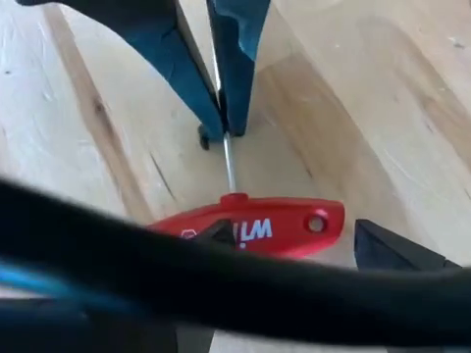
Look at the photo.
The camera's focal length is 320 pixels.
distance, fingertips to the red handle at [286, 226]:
0.2 in
